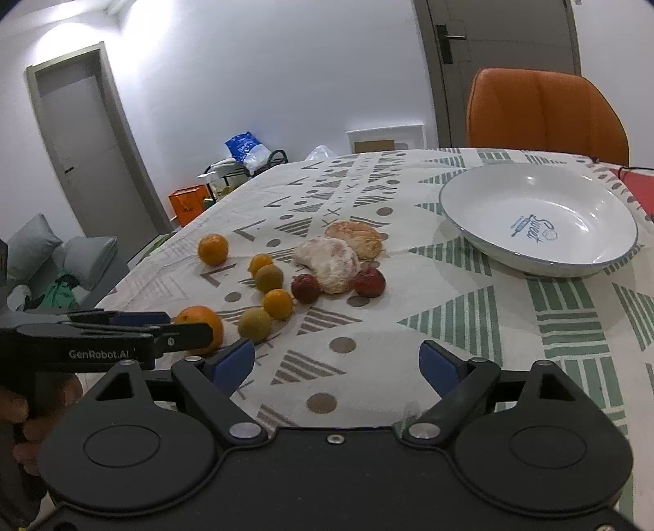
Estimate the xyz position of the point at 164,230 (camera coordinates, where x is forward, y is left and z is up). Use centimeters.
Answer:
(261.4, 166.1, 38.2)

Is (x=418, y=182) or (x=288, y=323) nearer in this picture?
(x=288, y=323)

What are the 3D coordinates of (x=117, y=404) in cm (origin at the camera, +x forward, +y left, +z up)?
(5.5, 5.3, -3.3)

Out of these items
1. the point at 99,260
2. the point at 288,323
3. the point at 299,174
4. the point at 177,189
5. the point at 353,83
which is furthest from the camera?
the point at 177,189

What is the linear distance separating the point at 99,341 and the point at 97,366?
13mm

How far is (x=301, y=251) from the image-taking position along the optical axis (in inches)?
12.25

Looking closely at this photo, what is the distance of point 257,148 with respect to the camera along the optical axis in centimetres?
191.2

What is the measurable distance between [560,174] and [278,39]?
74.26 inches

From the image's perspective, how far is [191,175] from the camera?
7.775 feet

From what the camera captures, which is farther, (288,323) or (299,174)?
(299,174)

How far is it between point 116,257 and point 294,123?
1.368m

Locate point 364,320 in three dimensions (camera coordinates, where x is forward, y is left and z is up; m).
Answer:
(0.228, -0.022, -0.038)

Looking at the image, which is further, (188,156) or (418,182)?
(188,156)

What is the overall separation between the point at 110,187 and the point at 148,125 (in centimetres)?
67.1

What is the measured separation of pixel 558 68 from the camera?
1020 mm

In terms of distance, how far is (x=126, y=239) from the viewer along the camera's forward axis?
7.547ft

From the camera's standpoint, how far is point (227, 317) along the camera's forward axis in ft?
0.879

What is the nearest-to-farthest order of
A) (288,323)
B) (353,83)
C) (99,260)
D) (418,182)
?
1. (288,323)
2. (418,182)
3. (99,260)
4. (353,83)

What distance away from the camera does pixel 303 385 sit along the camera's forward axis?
0.625 ft

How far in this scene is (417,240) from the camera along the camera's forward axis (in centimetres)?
29.5

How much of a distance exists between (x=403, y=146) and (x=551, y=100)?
114.2cm

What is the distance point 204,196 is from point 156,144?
31.60 inches

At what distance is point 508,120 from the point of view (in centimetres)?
60.3
